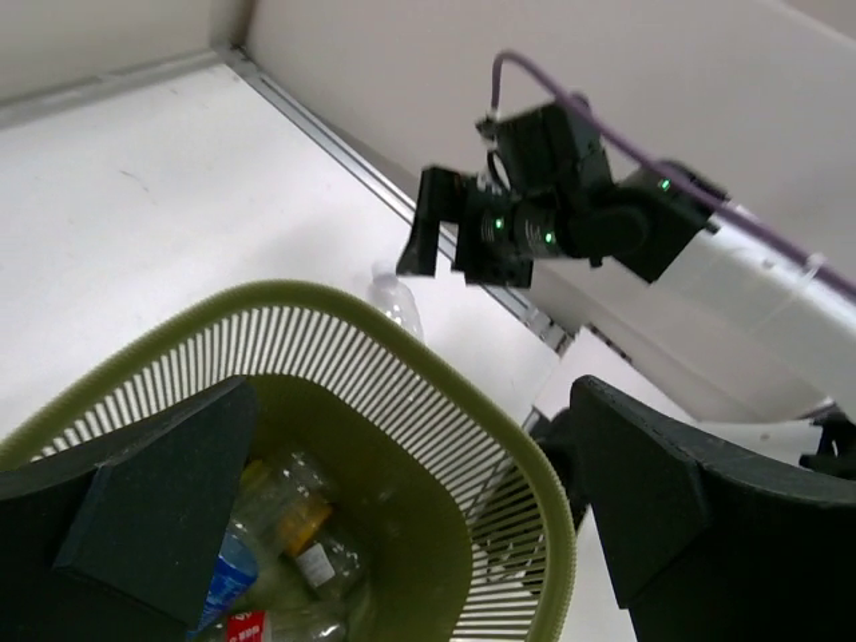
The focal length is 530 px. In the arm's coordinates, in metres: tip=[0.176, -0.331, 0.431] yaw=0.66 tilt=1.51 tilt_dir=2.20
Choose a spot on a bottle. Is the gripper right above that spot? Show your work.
Bottle: pixel (318, 622)
Where the gripper would land: (252, 589)
Gap right in the image ≈ 0.061 m
Gap up in the image ≈ -0.021 m
Image right, in the arm's axes = (cos(yaw), sin(yaw)) = (cos(0.66), sin(0.66)) = (0.790, 0.613)
Image up, in the arm's axes = (-sin(yaw), cos(yaw)) = (-0.613, 0.790)
Move = gap right × image right + gap up × image up = 0.061 × (0.790, 0.613) + (-0.021) × (-0.613, 0.790) = (0.061, 0.021) m
Goal = tip + move = (0.176, -0.331) + (0.061, 0.021) = (0.237, -0.310) m
Distance to move = √(0.061² + 0.021²) = 0.065 m
Lined up (within 0.02 m)? 0.065 ≥ 0.02, so no
